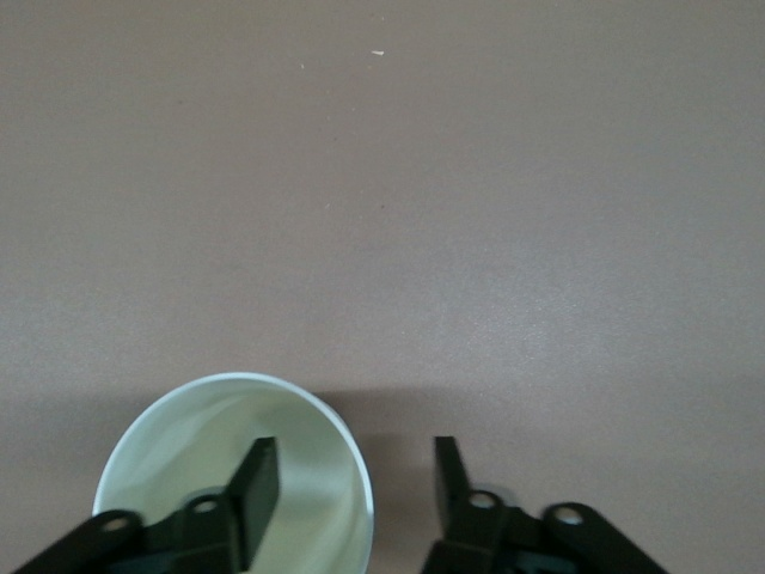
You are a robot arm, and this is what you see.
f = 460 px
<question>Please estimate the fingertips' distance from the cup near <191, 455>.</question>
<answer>2.3 in.</answer>
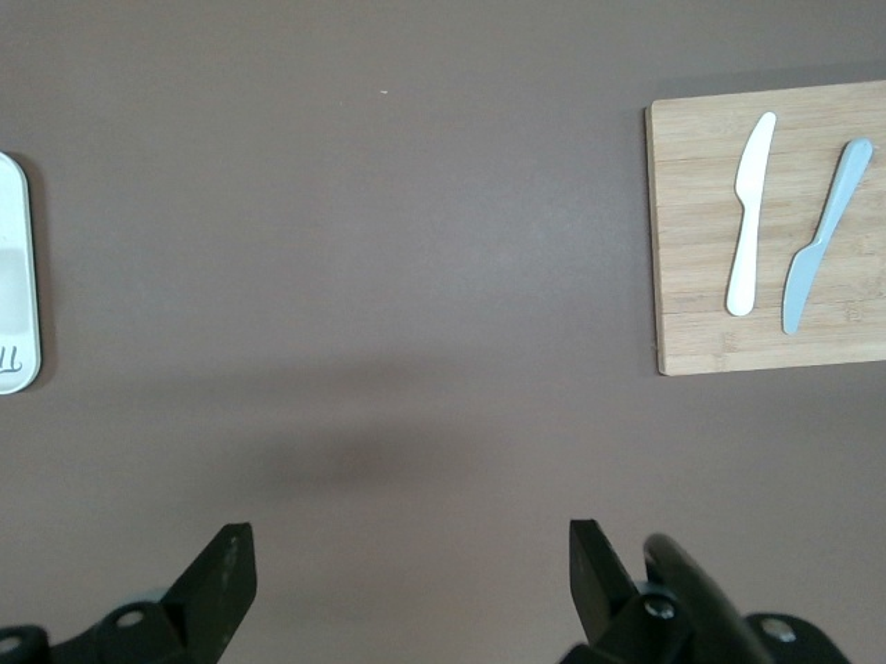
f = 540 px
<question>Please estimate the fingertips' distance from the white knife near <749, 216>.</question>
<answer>16.9 in.</answer>
